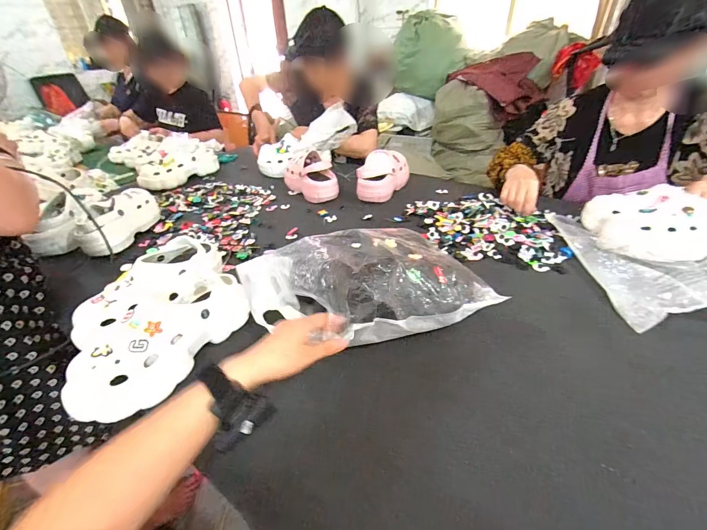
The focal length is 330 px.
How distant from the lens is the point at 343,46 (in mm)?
1190

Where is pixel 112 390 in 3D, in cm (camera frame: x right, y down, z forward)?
(-31.3, 16.3, 42.1)

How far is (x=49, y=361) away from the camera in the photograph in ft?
1.956

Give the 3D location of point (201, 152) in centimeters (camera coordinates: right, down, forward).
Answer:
(-53.5, -39.5, 115.9)

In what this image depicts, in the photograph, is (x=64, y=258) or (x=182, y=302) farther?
(x=64, y=258)

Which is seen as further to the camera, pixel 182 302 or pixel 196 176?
pixel 196 176

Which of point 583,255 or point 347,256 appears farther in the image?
point 583,255

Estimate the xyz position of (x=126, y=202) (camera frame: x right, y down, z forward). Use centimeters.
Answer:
(-57.3, -15.7, 82.4)

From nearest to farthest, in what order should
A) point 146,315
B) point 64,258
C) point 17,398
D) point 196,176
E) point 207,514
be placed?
point 146,315
point 17,398
point 64,258
point 207,514
point 196,176

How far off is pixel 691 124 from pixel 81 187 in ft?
5.899

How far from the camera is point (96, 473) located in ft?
0.910

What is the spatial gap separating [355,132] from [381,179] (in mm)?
365

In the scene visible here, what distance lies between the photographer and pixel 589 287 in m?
0.607

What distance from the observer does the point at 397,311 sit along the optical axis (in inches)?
19.66

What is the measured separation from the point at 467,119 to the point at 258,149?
1.717 m

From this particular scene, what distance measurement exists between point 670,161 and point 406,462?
984mm

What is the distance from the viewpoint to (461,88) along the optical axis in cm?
242.3

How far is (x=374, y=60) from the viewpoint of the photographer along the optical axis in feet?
4.098

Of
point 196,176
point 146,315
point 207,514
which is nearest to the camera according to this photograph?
point 146,315

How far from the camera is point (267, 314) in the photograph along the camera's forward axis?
581 millimetres

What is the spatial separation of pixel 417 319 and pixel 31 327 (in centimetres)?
68.8

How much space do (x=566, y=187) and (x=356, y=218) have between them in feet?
2.124

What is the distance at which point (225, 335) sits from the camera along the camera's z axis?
1.805ft
